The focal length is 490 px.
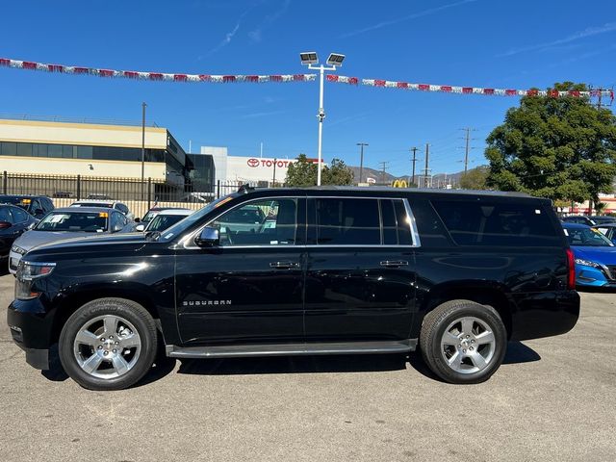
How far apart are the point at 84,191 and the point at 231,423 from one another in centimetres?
2726

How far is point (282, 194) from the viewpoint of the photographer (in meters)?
4.71

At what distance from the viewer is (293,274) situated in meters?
4.41

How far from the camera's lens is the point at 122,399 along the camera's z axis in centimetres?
413

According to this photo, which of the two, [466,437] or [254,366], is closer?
[466,437]

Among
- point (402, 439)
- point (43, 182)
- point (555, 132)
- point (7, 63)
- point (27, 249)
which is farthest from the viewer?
point (43, 182)

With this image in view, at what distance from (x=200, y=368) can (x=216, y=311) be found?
937 mm

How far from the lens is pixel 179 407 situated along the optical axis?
13.1ft

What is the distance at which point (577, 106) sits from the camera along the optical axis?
28.5 metres

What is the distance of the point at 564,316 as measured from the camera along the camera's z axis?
4863mm

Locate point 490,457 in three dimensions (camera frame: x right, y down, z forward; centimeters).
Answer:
(125, 155, 332)

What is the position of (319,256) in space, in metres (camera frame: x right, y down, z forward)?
(0.10, 0.24, 4.48)

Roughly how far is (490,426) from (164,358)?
3270 mm

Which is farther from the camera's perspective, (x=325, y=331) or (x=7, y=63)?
(x=7, y=63)

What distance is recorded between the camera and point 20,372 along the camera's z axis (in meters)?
4.68

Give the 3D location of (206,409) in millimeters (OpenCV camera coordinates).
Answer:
(-829, 1457, 3967)

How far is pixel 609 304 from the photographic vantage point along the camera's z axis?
8984 mm

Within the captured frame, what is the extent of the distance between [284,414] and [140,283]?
167 cm

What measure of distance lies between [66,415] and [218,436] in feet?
4.19

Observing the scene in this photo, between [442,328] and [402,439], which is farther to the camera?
[442,328]

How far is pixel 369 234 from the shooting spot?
4684mm

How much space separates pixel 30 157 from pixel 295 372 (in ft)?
190

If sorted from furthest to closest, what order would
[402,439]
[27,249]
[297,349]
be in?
[27,249] > [297,349] > [402,439]
